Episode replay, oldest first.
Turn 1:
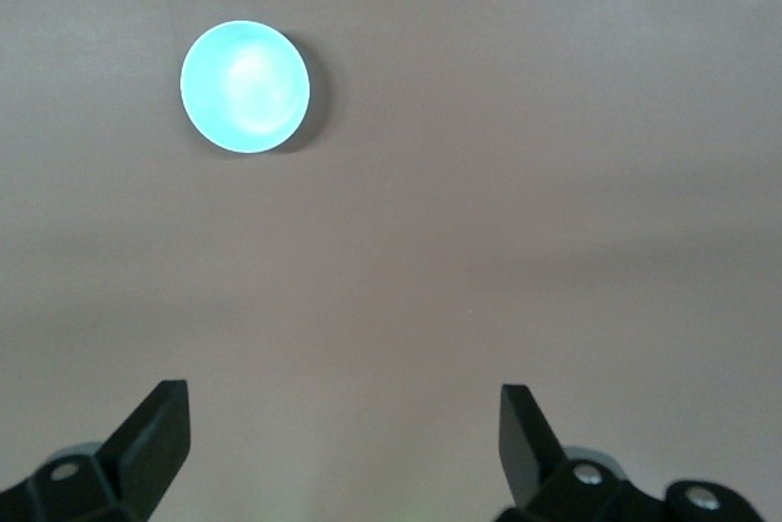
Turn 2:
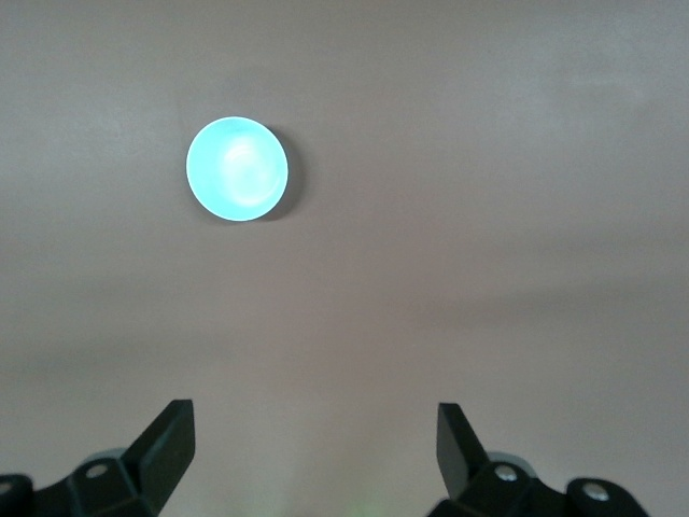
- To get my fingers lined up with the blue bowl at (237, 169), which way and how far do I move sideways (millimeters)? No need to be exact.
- That's 125 mm left.
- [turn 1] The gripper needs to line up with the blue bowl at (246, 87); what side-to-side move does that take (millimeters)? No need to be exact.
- Should be 123 mm left.
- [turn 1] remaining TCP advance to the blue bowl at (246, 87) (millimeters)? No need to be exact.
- The blue bowl at (246, 87) is 387 mm ahead.
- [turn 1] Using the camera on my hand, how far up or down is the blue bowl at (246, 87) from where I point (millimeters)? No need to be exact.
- The blue bowl at (246, 87) is 130 mm up.
